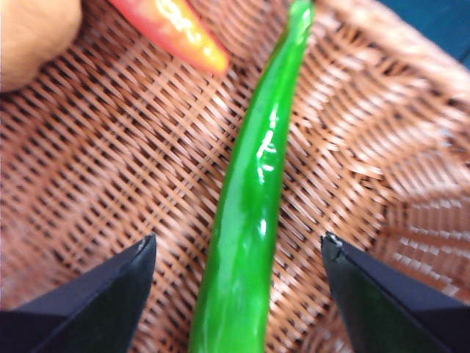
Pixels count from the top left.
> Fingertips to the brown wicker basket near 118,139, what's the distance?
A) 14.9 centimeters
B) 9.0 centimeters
B) 9.0 centimeters
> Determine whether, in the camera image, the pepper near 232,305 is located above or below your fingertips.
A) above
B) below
B) below
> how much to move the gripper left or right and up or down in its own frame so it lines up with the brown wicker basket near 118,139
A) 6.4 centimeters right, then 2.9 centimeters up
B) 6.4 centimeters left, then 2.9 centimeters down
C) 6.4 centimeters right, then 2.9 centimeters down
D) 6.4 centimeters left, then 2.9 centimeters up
D) 6.4 centimeters left, then 2.9 centimeters up
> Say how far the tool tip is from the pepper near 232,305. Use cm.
2.6 centimeters
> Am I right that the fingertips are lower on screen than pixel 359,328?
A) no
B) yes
A) no
